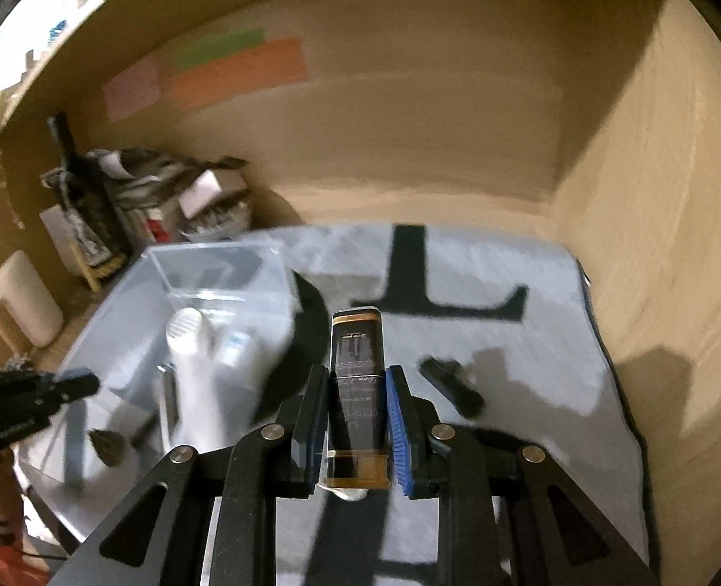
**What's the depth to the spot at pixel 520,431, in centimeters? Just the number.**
17

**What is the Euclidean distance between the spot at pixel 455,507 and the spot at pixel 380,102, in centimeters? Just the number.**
37

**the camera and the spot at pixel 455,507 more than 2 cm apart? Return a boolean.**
true

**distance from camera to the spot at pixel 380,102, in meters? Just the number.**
0.30

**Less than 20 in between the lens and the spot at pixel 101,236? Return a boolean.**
true

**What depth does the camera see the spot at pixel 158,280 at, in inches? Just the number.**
10

